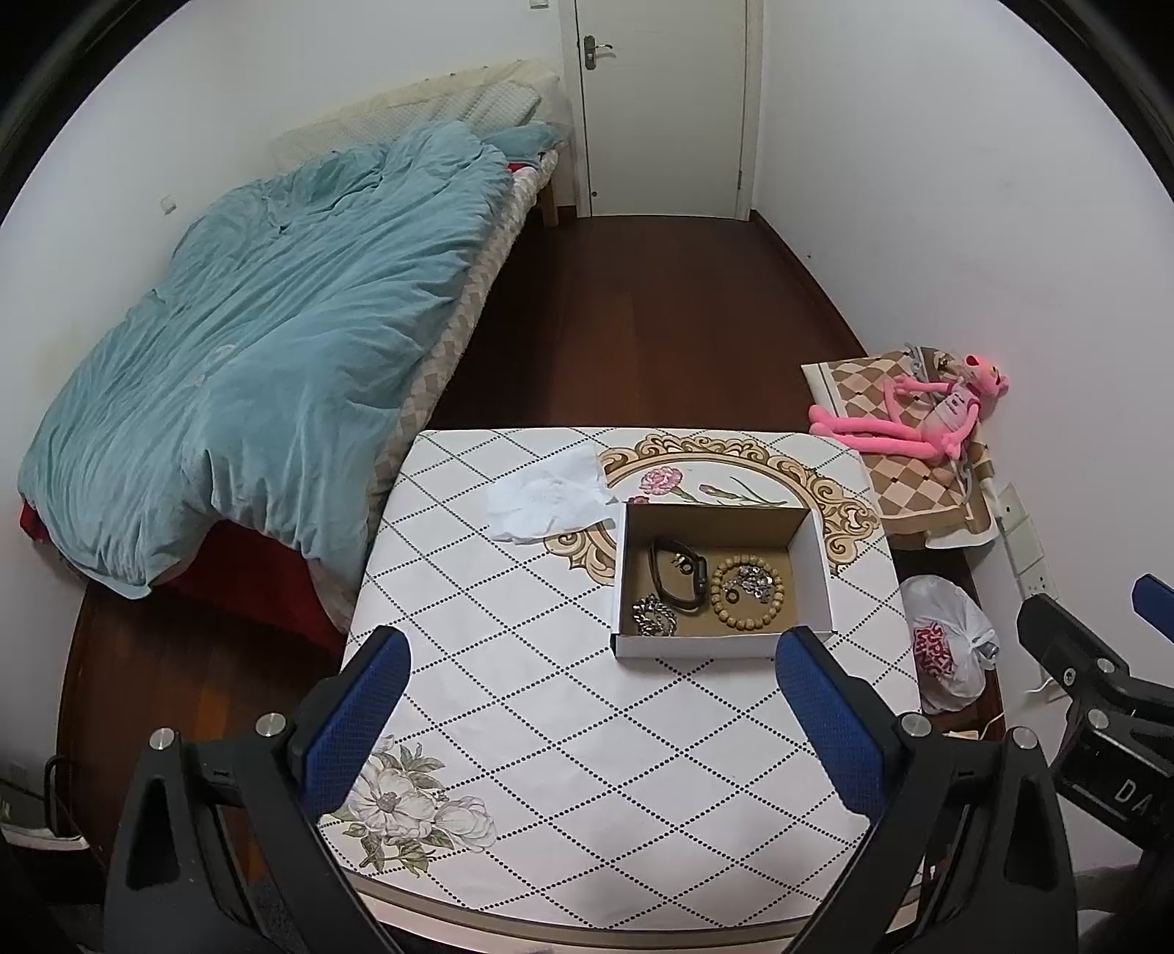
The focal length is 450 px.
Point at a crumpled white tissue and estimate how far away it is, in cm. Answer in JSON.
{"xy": [547, 496], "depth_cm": 47.5}
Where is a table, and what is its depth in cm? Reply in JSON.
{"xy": [514, 734], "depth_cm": 34.3}
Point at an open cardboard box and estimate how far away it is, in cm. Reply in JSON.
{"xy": [815, 580], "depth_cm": 35.4}
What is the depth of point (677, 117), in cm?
156.0
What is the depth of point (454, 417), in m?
1.20
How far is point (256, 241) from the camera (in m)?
1.09
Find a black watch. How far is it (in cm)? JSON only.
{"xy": [679, 580], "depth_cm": 41.7}
